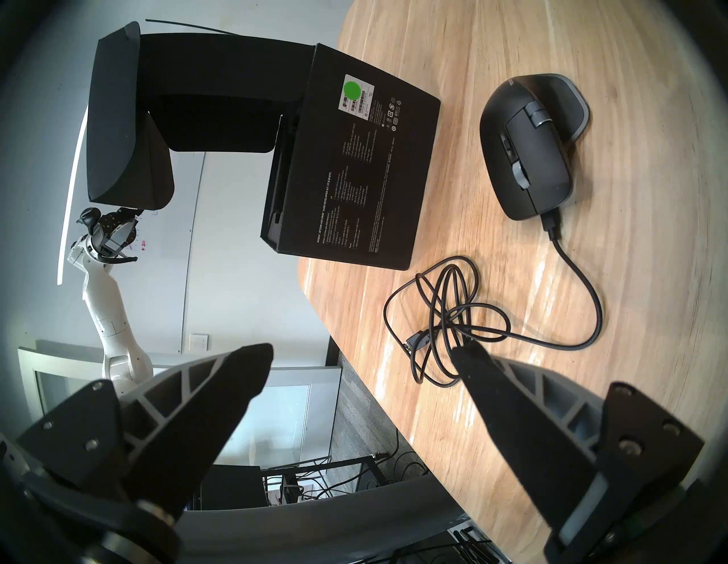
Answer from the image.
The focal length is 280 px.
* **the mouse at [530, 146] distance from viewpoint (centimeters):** 16.2
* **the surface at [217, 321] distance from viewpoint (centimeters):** 195.1
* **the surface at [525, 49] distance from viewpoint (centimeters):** 20.2
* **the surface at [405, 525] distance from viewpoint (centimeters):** 40.8
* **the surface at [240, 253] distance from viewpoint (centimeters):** 196.0
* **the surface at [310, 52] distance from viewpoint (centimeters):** 24.7
